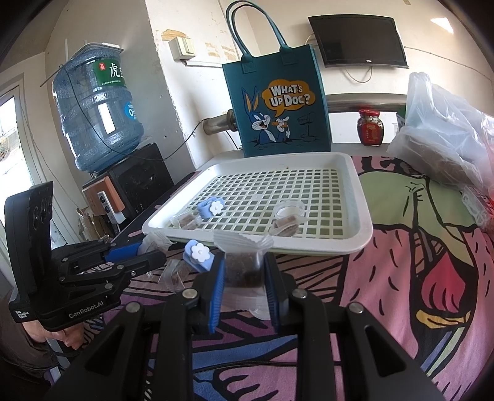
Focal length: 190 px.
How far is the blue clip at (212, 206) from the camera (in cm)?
29.2
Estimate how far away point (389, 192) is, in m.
0.23
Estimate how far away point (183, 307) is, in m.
0.07
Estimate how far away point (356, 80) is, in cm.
102.8
